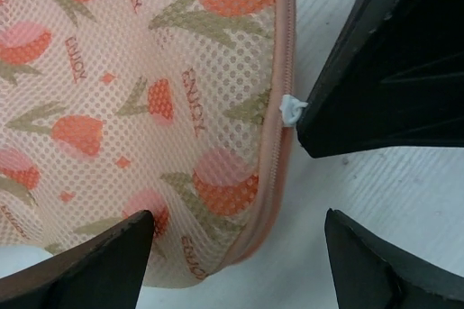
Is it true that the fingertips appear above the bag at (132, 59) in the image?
no
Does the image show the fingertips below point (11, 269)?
no
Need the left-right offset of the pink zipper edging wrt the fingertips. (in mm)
13 mm right
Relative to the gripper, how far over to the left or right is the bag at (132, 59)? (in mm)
46 mm left
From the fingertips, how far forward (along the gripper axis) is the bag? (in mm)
48 mm
